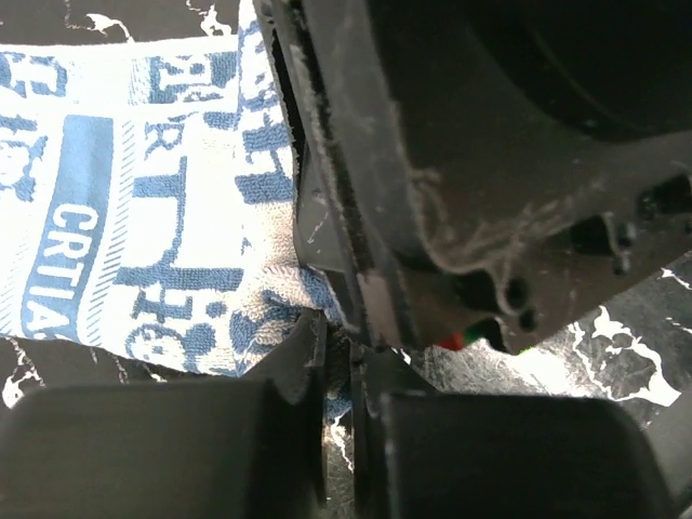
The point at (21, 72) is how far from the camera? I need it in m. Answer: 0.192 metres
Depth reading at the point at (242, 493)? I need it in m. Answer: 0.046 metres
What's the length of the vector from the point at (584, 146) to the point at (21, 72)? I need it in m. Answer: 0.241 metres
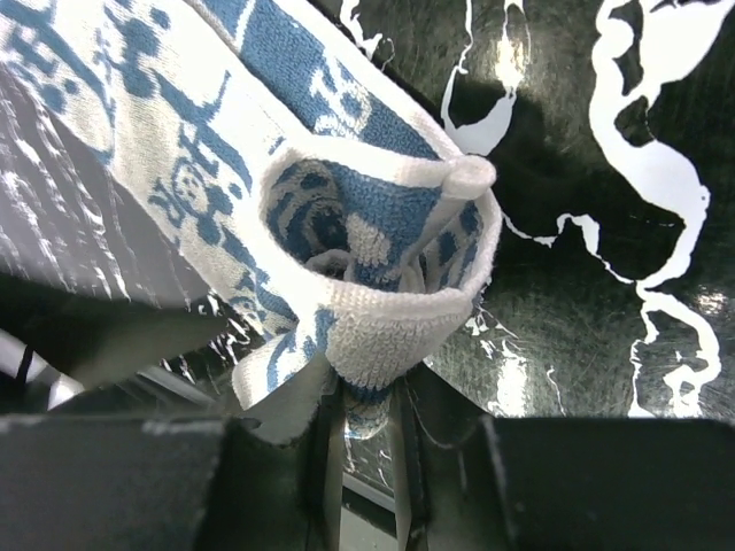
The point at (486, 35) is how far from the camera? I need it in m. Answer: 0.106 metres
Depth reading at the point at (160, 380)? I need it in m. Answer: 0.390 metres
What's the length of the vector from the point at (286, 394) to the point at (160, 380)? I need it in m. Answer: 0.349 metres
